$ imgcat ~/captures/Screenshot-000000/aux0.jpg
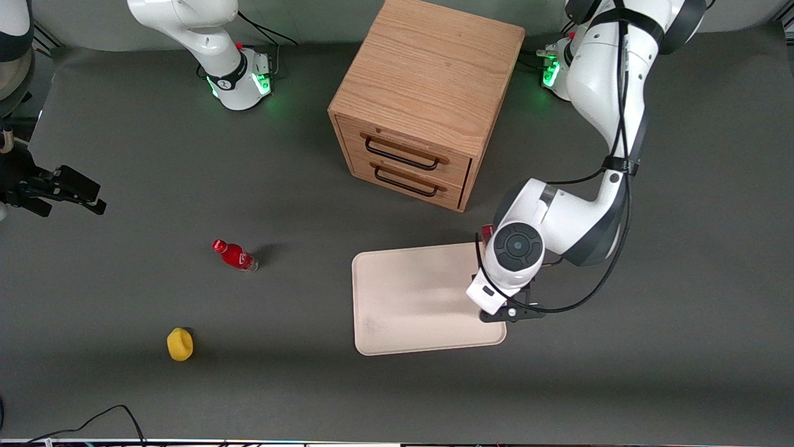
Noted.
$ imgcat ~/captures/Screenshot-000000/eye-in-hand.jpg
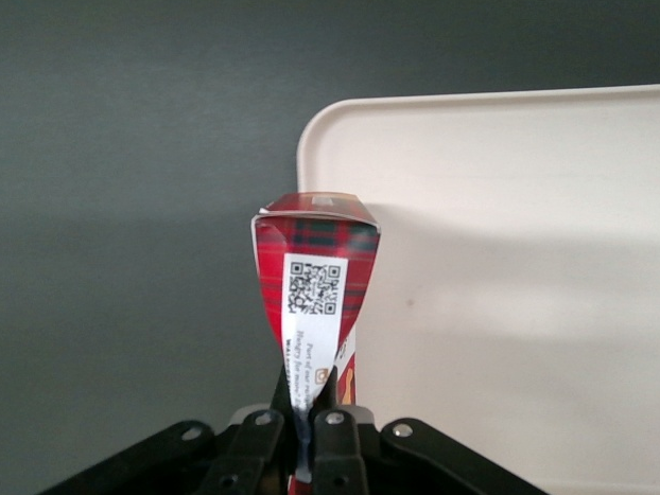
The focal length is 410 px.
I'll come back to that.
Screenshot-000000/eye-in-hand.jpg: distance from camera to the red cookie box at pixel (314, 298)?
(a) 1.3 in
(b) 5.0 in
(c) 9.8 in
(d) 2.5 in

(b)

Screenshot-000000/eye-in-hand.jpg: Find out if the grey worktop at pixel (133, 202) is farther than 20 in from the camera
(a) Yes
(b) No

(b)

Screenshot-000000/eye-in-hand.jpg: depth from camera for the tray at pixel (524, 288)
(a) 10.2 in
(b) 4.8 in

(a)

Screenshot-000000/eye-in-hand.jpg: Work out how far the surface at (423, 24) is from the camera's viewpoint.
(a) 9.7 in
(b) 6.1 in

(a)

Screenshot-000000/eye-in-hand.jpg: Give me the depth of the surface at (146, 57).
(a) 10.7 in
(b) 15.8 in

(a)

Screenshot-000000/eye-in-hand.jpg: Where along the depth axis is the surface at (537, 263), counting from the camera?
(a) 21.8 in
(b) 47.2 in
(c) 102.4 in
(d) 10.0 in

(d)

